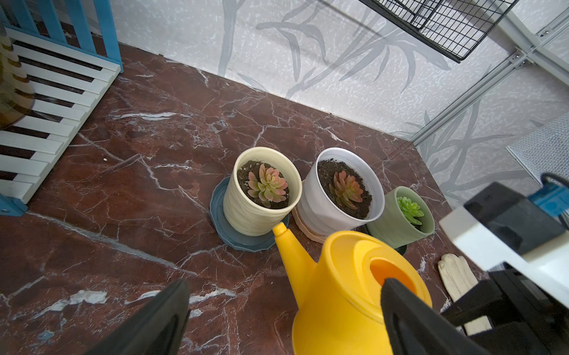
[request] Estimate how far from the lens the point at column 307, row 209 is.
[reply] 0.333 m
[request] Quick sanity check: the point at column 490, row 287 more than 0.08 m out from the camera? Reply YES or NO.
[reply] YES
[request] distance from the point at column 63, row 144 to the point at column 490, row 287?
[reply] 0.496 m
[request] Determine whether the point at column 63, row 144 is positioned at a distance of less than 0.1 m from the camera. Reply YES or NO.
[reply] NO
[request] What's nearer the camera in this picture, the point at column 230, row 68 or the point at column 352, row 218?
[reply] the point at column 352, row 218
[request] Determine the distance from the point at column 230, row 68 to the point at column 411, row 62.
[reply] 0.535 m
[request] Between the point at column 334, row 102 and the point at column 307, row 209, what's the distance?
[reply] 0.461 m
[request] What is the distance between the camera and the point at column 334, row 102?
[reply] 0.670 m
